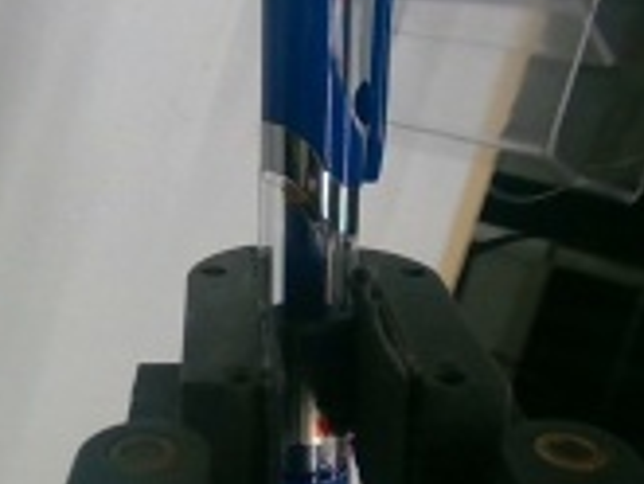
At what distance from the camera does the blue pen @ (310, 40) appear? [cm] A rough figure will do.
9 cm or so.

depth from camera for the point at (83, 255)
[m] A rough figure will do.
The depth is 0.21 m.

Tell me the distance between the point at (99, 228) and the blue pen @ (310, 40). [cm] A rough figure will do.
About 14 cm apart.

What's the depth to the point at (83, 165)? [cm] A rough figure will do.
Somewhere near 21 cm.

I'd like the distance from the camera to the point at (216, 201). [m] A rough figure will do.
That's 0.26 m.

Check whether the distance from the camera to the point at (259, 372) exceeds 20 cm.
No.

